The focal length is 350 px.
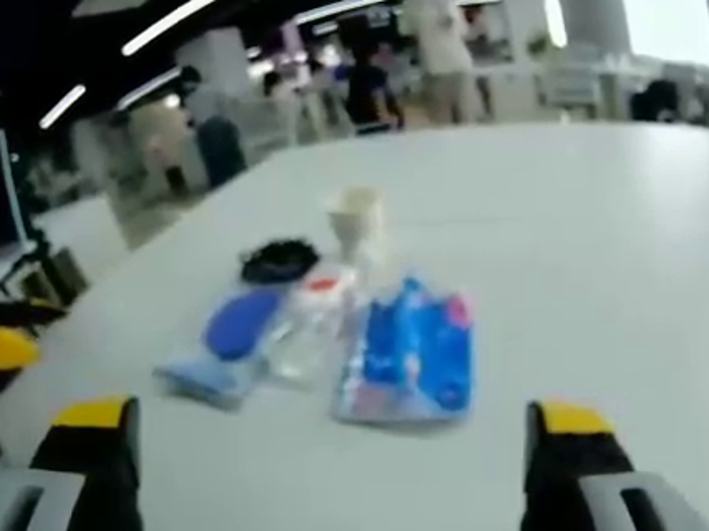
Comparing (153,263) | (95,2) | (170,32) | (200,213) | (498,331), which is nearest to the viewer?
(498,331)

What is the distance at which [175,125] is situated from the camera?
449.7cm

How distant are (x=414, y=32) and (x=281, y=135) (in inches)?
54.21

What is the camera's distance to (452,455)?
0.213 metres

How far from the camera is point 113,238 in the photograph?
5.922 feet

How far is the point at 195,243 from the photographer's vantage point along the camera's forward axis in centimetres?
63.7

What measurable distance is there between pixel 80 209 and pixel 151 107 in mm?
3747

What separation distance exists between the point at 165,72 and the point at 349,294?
19.064ft

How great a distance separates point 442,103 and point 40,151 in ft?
17.180

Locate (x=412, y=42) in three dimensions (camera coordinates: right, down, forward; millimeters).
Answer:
(465, -1656, 2234)

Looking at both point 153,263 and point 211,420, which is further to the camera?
point 153,263

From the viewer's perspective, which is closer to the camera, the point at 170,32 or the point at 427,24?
the point at 427,24

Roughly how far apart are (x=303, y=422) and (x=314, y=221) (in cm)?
38.4

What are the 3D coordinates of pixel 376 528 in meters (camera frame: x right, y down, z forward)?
(0.017, 0.167, 0.178)

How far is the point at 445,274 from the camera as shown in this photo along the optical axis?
1.275 feet

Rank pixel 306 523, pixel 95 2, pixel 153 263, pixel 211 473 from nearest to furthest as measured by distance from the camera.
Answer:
pixel 306 523 < pixel 211 473 < pixel 153 263 < pixel 95 2

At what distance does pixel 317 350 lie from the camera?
0.323 meters

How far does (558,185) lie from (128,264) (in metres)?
0.837

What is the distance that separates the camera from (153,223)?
140.87 inches

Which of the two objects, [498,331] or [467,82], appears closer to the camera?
[498,331]

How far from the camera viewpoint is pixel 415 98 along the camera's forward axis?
2.518 m

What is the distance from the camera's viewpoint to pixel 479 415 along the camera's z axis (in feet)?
0.771

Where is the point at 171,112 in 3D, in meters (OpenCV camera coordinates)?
(-2.748, -2.329, 4.471)
